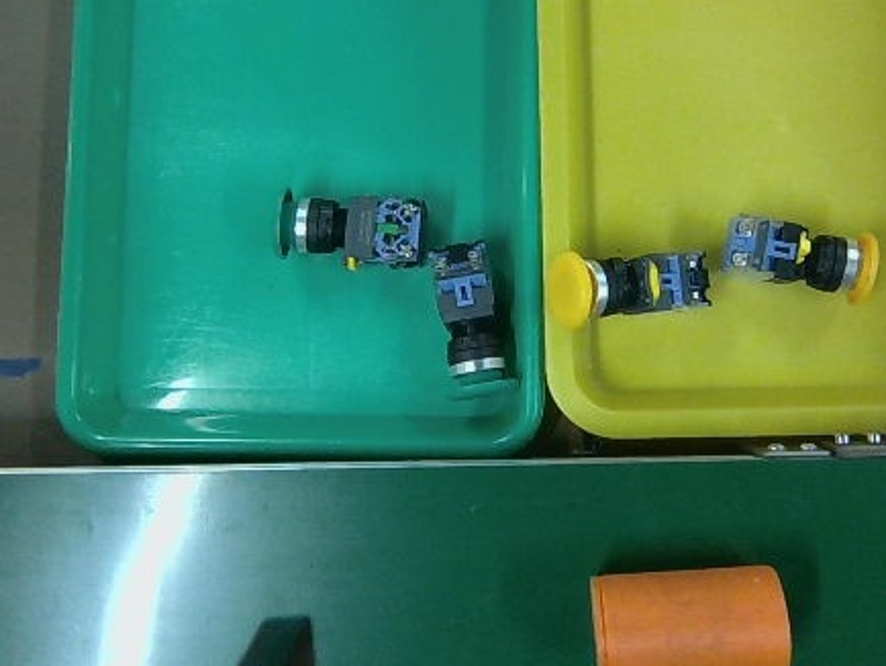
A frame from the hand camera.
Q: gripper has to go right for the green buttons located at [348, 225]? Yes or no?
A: no
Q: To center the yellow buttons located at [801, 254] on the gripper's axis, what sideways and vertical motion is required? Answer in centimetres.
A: Shift 12.5 centimetres right and 4.0 centimetres up.
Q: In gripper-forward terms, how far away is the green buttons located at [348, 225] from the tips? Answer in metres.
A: About 0.337 metres, forward only.
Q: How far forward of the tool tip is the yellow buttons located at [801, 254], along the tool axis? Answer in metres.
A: Around 0.323 metres to go.
